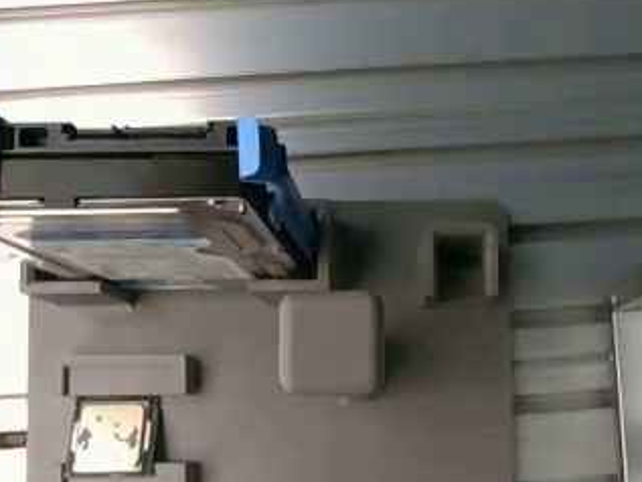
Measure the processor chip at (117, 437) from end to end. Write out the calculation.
Actual size: about 3.6 cm
Edge pixels: (71, 437), (154, 437)
Size in the image = 154 - 71 = 83 px
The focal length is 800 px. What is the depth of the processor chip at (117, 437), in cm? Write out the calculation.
Distance from the camera = focal length * actual size / size in the image = 800 * 3.6 / 83 = 34.7 cm
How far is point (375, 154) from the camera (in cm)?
37.3
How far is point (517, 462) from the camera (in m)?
0.37
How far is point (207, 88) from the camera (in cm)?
37.3
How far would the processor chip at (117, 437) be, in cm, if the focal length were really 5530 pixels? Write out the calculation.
Distance from the camera = focal length * actual size / size in the image = 5530 * 3.6 / 83 = 239.9 cm
